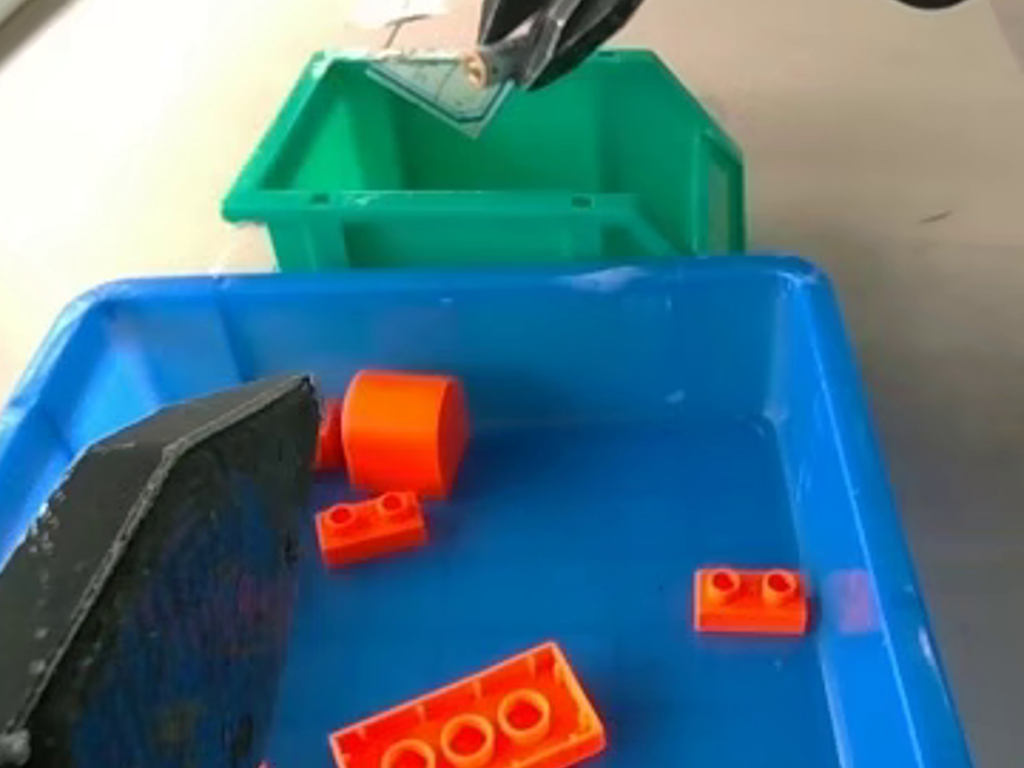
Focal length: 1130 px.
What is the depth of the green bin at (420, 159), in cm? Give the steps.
Physical span ≈ 18.2 cm
Edge pixels: (247, 164), (736, 150)
Apparent span = √((736 − 247)² + (164 − 150)²) = 489 px
Distance = focal length × physical span / apparent span = 1130 × 18.2 / 489 = 42.1 cm
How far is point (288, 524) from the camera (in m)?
0.09
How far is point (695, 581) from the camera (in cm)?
30.3
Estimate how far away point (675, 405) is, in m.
0.36
